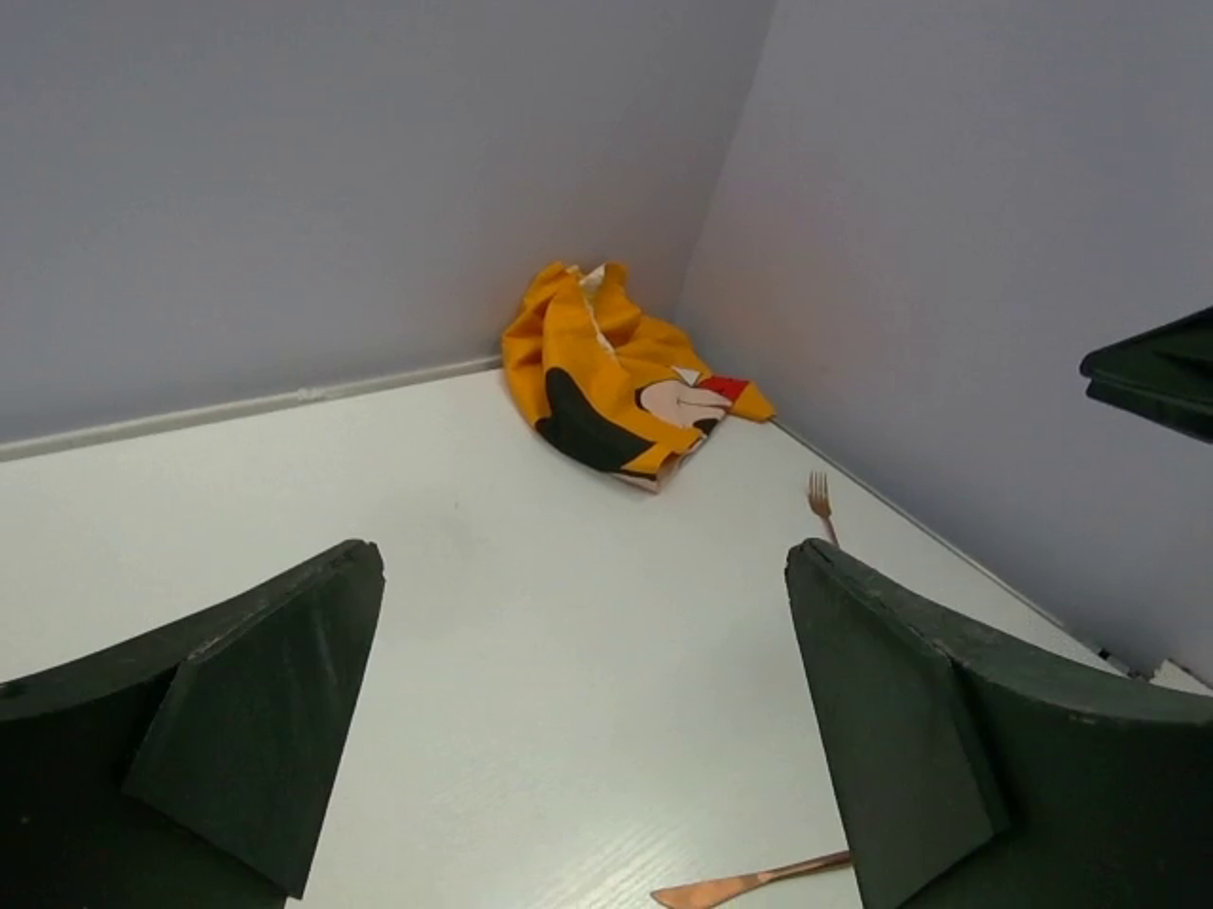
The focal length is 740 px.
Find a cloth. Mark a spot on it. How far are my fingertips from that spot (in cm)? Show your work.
Where the fingertips would meet: at (583, 546), depth: about 14.9 cm
Cloth: at (609, 379), depth: about 86.5 cm
Ahead = object depth - fingertip depth = 86.5 - 14.9 = 71.6 cm
Right of the fingertips: about 0.2 cm
Down from the fingertips: about -11.6 cm
Total distance = sqrt(ahead^2 + right^2 + down^2) = sqrt(71.6^2 + 0.2^2 + (-11.6)^2) = 72.5 cm
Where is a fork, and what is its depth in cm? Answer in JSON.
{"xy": [819, 491], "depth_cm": 84.2}
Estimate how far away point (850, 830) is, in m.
0.112
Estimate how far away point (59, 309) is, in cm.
58.1
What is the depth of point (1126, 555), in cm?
74.3
